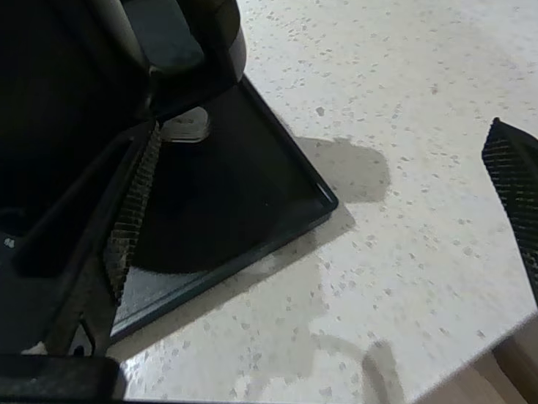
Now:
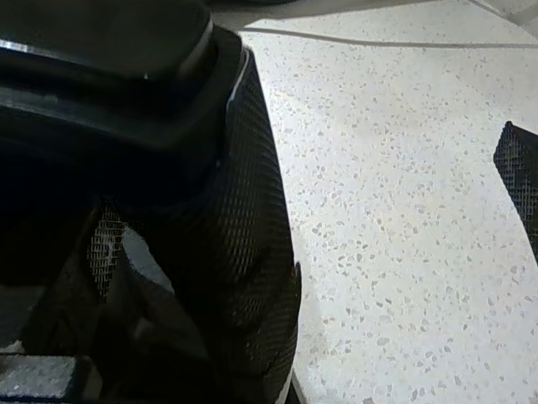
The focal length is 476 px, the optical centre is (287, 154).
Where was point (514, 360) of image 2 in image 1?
[421, 69]
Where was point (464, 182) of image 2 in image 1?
out of view
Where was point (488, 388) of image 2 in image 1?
[402, 87]
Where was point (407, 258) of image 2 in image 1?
[341, 21]
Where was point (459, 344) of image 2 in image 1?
[382, 67]
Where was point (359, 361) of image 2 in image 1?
[311, 89]
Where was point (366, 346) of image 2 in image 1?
[315, 80]
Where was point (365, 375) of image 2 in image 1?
[316, 96]
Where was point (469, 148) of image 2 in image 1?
out of view
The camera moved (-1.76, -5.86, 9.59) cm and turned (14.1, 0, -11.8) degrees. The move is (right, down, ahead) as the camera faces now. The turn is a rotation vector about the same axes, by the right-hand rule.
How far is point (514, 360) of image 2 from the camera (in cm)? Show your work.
Same point in image 1: (421, 69)
Lens distortion: small
With the camera's turn undone = (421, 69) rotated by (-14.1, 0, 11.8) degrees = (423, 215)
Shift in y = 215 - 360 = -145 px
Pixels from centre = 215 - 154 = 61 px
Depth = (focal length · move down - pixels from centre · move ahead) / shift = (476 · (-5.86) - 61 · 9.59) / (-145) = (-2789.36 - 584.99) / (-145) = -3374.35 / (-145) = 23.3 cm
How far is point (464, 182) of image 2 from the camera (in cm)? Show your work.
Same point in image 1: out of view, so can't triangulate
Depth by eye ≈ 31.3 cm
